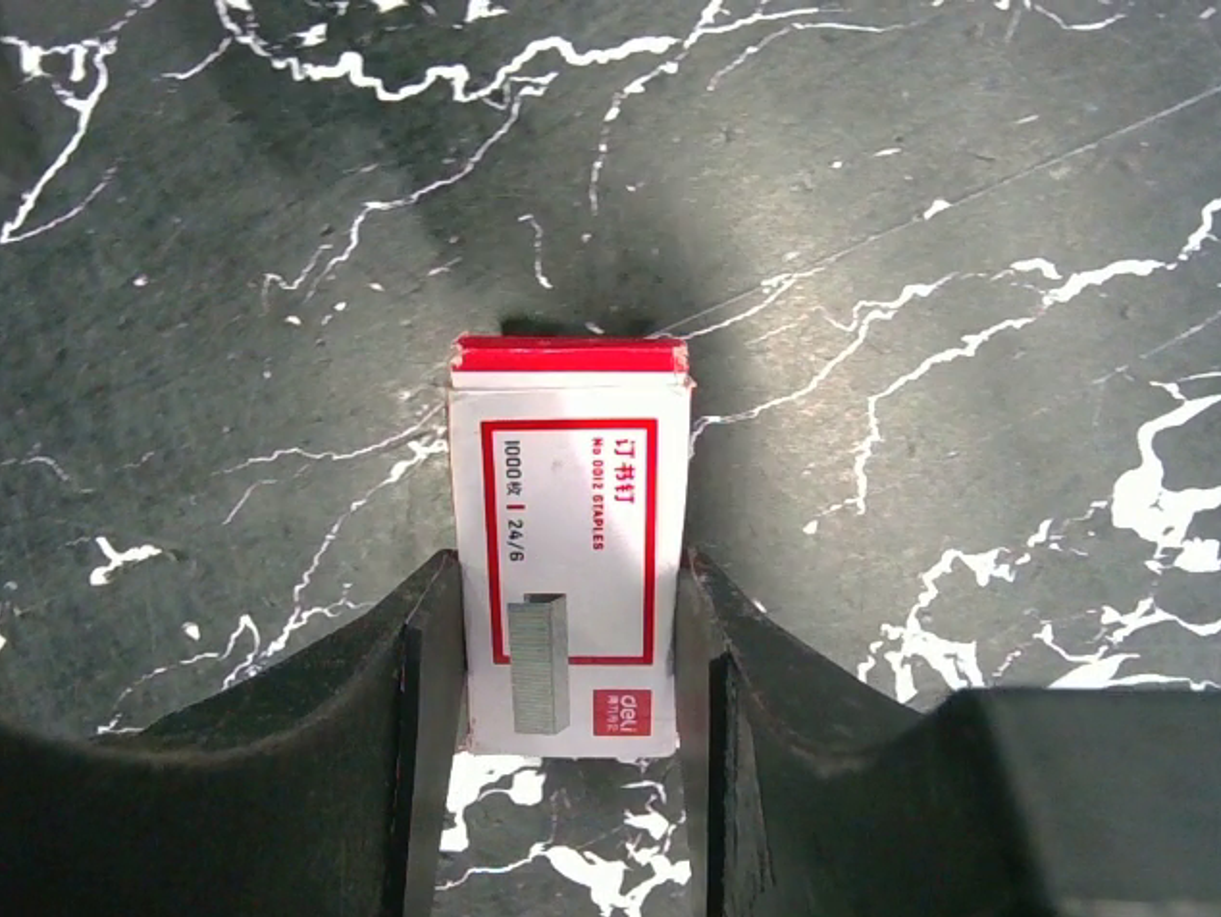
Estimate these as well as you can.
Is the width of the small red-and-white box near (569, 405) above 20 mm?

Yes

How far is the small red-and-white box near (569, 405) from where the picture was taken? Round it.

~13 cm

